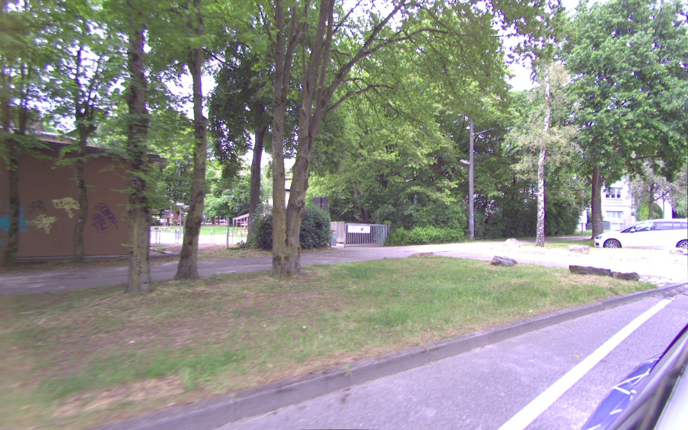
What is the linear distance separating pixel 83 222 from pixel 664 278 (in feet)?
51.6

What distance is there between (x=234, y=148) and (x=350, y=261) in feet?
20.5

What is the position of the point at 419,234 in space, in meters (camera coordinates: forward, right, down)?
(20.63, 4.62, 1.31)

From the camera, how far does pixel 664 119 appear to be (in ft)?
56.1

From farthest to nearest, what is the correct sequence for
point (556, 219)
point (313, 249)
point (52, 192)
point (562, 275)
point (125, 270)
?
point (556, 219) > point (313, 249) > point (52, 192) > point (125, 270) > point (562, 275)

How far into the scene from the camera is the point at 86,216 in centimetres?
1093

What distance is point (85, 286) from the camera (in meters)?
7.16

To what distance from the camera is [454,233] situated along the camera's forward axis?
21740 millimetres

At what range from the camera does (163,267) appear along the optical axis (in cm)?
1015

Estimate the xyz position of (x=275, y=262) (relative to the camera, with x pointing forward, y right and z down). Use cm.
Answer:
(810, -146, 114)

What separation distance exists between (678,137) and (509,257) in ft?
38.0

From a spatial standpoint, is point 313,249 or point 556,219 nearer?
point 313,249

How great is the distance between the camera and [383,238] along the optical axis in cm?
2203

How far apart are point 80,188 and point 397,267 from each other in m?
9.68

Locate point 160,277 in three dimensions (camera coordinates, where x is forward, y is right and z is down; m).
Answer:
(8.56, -4.30, 1.54)

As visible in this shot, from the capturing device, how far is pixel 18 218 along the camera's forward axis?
1156cm

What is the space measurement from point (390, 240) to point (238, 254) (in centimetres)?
1071

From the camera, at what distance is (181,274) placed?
24.9 ft

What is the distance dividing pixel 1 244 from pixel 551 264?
56.3 ft

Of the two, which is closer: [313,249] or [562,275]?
[562,275]

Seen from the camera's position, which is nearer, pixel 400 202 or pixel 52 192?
pixel 52 192

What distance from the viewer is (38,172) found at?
1188cm

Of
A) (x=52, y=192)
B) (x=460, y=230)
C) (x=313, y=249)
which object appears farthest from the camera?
(x=460, y=230)
